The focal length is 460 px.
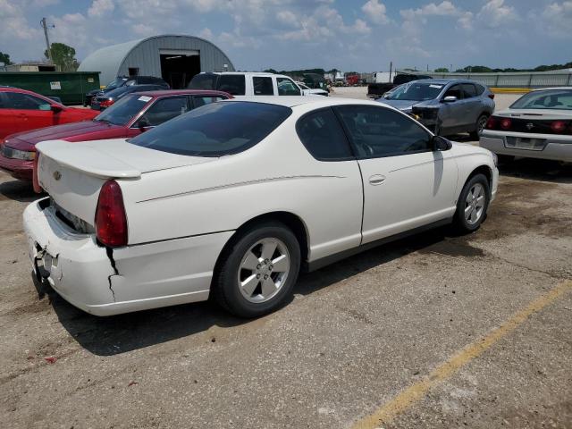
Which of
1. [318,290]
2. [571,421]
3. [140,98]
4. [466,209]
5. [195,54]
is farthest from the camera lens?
[195,54]

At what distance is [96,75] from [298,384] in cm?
2822

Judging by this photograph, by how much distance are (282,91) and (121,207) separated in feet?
38.3

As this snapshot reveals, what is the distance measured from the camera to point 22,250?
466 cm

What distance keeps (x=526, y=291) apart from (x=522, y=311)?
408 mm

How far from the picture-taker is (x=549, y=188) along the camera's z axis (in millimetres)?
7527

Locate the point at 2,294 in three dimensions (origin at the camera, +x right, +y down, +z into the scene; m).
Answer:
(-2.30, 0.65, 3.75)

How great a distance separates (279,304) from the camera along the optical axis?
11.4ft

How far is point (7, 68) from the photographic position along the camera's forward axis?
47.1 meters

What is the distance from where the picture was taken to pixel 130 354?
2932 millimetres

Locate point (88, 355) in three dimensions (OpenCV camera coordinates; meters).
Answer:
(-1.24, 0.89, 2.92)

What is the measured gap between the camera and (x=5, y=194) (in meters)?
7.02

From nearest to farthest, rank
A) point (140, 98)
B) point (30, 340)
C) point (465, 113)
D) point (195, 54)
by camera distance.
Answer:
point (30, 340) → point (140, 98) → point (465, 113) → point (195, 54)

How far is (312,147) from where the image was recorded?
3518 mm

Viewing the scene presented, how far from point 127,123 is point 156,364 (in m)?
4.63

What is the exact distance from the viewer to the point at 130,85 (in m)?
20.2

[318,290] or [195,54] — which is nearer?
[318,290]

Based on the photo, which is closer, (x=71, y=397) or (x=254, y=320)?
(x=71, y=397)

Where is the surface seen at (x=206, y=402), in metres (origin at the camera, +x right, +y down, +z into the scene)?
(-0.43, 1.01, 2.49)

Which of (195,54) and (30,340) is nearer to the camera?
(30,340)

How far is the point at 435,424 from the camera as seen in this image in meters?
2.36

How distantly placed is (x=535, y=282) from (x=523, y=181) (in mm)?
4592

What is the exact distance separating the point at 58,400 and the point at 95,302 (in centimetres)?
54
